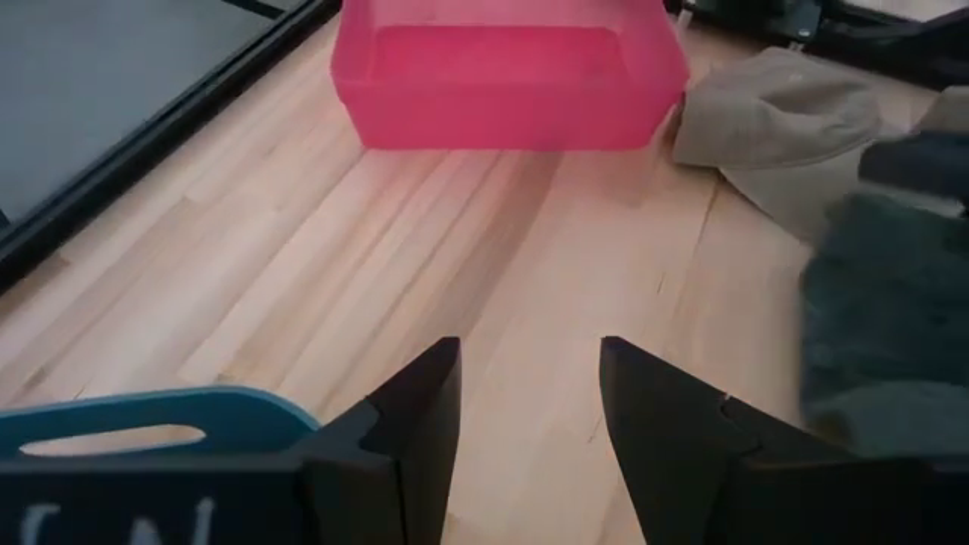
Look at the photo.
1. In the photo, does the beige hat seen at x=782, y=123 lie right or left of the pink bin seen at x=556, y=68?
right
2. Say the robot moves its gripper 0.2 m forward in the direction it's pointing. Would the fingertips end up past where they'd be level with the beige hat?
no
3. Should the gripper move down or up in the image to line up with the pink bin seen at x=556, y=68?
up
